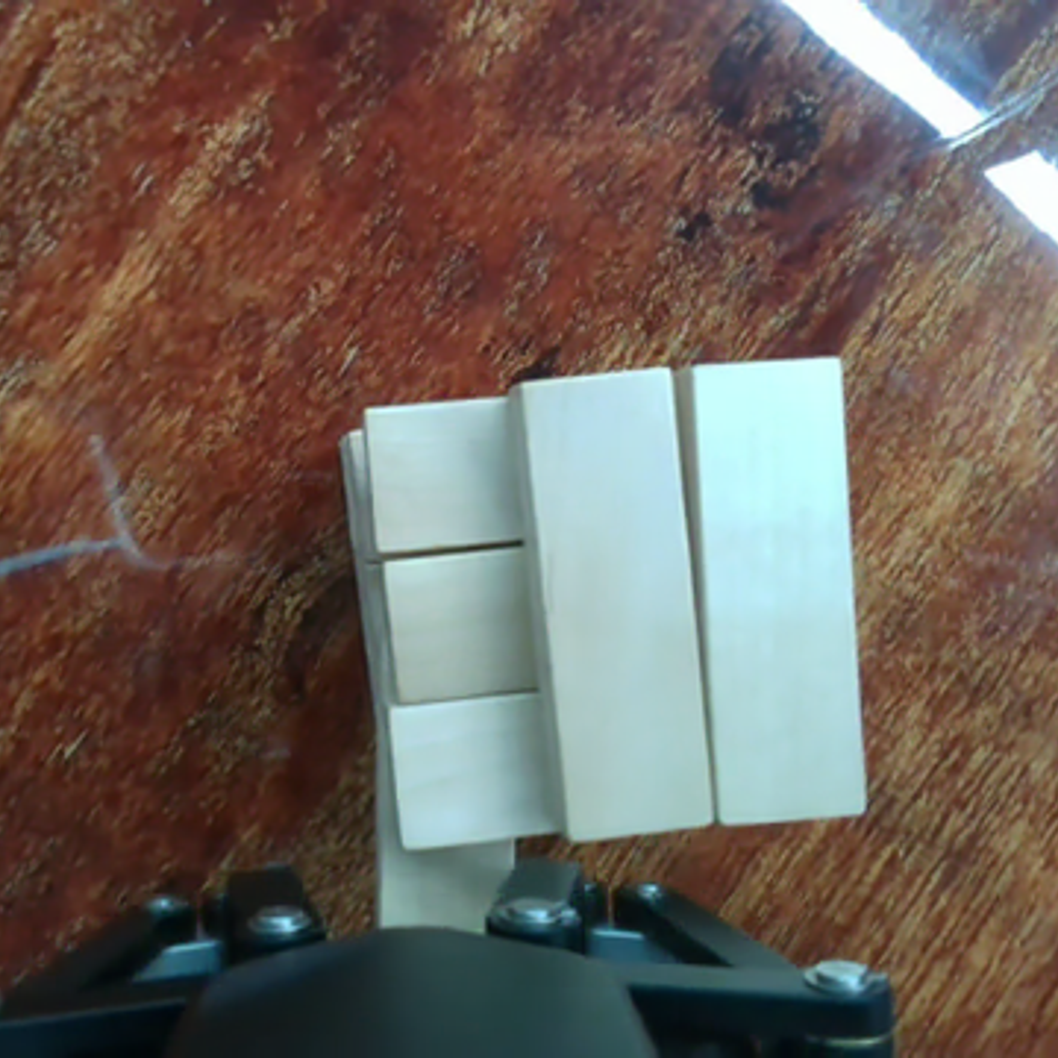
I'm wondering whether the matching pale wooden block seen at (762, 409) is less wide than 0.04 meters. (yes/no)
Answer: yes
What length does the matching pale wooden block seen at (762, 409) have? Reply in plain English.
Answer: I'd put the matching pale wooden block seen at (762, 409) at 0.074 meters.
